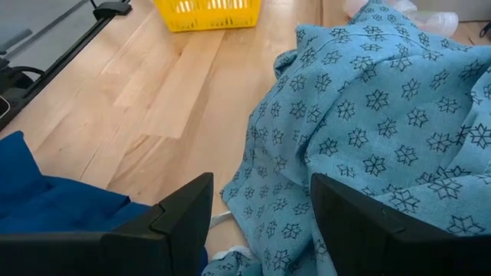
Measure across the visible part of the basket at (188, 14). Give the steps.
Physical span ≈ 13.1 cm
Edges: (161, 16), (258, 16)
Span in pixels = 258 - 161 = 97 px
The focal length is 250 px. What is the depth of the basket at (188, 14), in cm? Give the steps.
Depth = focal length × physical span / span in pixels = 250 × 13.1 / 97 = 33.8 cm
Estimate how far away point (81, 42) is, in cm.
35.9
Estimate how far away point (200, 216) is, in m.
0.081
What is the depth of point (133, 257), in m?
0.041
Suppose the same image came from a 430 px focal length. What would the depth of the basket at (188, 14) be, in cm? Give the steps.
Depth = focal length × physical span / span in pixels = 430 × 13.1 / 97 = 58.1 cm
